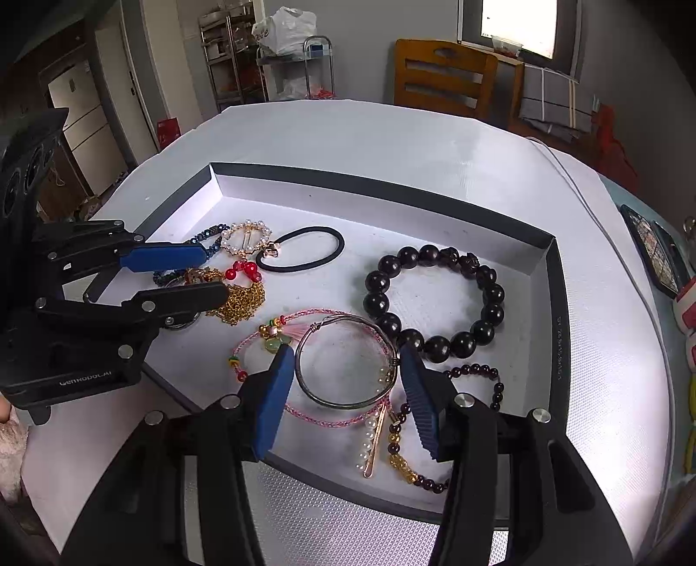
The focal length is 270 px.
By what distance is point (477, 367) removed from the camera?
0.127 meters

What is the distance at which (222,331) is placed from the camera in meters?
0.153

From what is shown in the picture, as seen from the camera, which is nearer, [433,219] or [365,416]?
[365,416]

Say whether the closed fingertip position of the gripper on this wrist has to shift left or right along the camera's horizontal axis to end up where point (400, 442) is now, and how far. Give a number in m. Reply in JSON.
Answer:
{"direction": "right", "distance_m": 0.026}

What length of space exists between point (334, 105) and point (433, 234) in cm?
39.1

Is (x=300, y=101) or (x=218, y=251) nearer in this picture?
(x=218, y=251)

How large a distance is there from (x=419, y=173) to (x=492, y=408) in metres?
0.228

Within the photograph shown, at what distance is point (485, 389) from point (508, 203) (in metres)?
0.191

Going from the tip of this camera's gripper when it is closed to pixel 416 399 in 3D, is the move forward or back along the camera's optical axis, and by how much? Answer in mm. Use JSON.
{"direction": "back", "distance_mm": 39}

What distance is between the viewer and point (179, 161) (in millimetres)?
330

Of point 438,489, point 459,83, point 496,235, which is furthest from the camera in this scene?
point 459,83

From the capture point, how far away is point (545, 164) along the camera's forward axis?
279 mm

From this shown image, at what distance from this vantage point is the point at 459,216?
0.163 metres

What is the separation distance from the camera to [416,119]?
0.357 m

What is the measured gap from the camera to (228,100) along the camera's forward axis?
1.839m

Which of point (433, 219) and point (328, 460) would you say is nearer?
point (328, 460)

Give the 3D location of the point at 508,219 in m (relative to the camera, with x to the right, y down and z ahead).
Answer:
(0.106, -0.043, 0.147)

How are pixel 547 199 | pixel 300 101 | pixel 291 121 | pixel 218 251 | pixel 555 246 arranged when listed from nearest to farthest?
1. pixel 555 246
2. pixel 218 251
3. pixel 547 199
4. pixel 291 121
5. pixel 300 101

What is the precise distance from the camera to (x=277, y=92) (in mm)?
1108

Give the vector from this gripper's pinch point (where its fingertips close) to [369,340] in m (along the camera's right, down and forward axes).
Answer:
(0.013, -0.006, 0.016)

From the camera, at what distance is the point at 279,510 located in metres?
0.094

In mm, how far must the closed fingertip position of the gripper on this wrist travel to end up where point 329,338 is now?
22

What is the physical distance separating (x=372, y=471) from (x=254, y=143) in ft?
1.293

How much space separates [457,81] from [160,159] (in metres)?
1.022

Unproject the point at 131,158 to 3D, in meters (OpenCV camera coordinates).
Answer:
(-2.500, -1.489, 2.108)

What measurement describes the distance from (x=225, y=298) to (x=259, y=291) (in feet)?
0.097

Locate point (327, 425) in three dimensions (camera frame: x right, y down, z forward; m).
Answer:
(-0.008, 0.068, 0.118)
